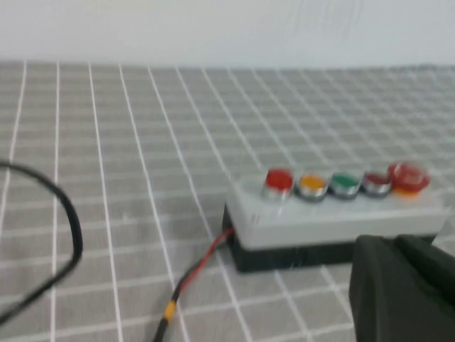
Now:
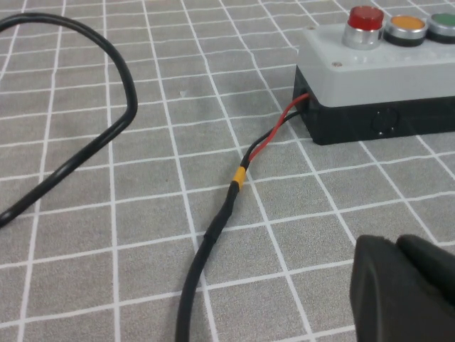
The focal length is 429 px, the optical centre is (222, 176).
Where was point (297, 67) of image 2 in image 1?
[226, 202]
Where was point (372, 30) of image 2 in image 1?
[284, 190]
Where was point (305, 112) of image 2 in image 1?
[231, 244]
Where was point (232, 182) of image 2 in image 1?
[163, 319]
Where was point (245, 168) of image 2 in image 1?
[175, 301]
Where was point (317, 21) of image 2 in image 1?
[248, 144]
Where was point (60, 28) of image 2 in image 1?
[14, 138]
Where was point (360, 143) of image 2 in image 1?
[275, 272]
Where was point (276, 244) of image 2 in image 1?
out of view
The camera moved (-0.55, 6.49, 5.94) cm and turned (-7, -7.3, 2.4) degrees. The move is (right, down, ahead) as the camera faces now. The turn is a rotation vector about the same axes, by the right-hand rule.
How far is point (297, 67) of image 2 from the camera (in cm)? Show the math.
Same point in image 1: (226, 202)
Lens distortion: small
With the camera's turn undone = (226, 202) rotated by (7, 7.3, -2.4) degrees = (281, 148)
Disparity in y = 148 - 67 = 81 px
Pixels from centre = 148 - 176 = -28 px
Depth = (focal length × move down - pixels from centre × move ahead) / disparity = (429 × 6.49 - (-28) × 5.94) / 81 = (2784.21 - (-166.32)) / 81 = 2950.53 / 81 = 36.4 cm
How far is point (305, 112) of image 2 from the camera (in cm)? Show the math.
Same point in image 1: (231, 244)
Lens distortion: small
With the camera's turn undone = (231, 244) rotated by (7, 7.3, -2.4) degrees = (288, 190)
Disparity in y = 190 - 112 = 78 px
Pixels from centre = 190 - 176 = 14 px
Depth = (focal length × move down - pixels from centre × move ahead) / disparity = (429 × 6.49 - 14 × 5.94) / 78 = (2784.21 - 83.16) / 78 = 2701.05 / 78 = 34.6 cm
